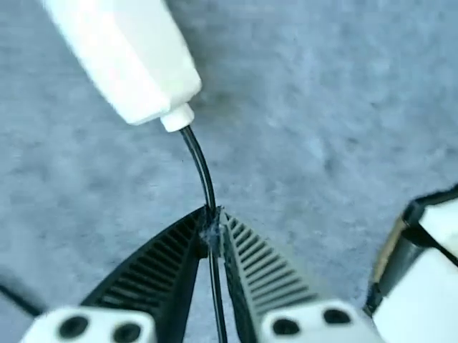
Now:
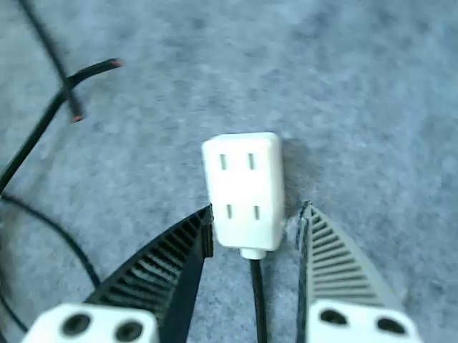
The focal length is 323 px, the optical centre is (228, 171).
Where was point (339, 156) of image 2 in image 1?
[252, 30]
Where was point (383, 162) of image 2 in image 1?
[299, 28]
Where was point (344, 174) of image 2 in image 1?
[261, 51]
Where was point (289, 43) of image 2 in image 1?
out of view
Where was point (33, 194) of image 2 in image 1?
out of view
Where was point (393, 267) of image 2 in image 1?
[323, 142]
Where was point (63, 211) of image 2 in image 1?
out of view
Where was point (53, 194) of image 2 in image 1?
out of view
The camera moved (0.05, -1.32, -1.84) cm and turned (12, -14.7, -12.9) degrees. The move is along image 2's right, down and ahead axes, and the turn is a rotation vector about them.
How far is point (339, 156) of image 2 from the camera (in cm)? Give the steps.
Same point in image 1: (252, 30)
Lens distortion: small
With the camera's turn undone = (252, 30) rotated by (-12, 14.7, 12.9) degrees = (358, 116)
Shift in y = 116 - 156 = -40 px
Pixels from centre = 116 - 171 = -55 px
Depth = (focal length * move down - pixels from centre * move ahead) / shift = (323 * (-1.32) - (-55) * (-1.84)) / (-40) = (-426.36 - 101.2) / (-40) = -527.56 / (-40) = 13.2 cm
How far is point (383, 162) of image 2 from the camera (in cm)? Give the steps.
Same point in image 1: (299, 28)
Lens distortion: small
With the camera's turn undone = (299, 28) rotated by (-12, 14.7, 12.9) degrees = (410, 122)
Shift in y = 122 - 162 = -40 px
Pixels from centre = 122 - 171 = -49 px
Depth = (focal length * move down - pixels from centre * move ahead) / shift = (323 * (-1.32) - (-49) * (-1.84)) / (-40) = (-426.36 - 90.16) / (-40) = -516.52 / (-40) = 12.9 cm
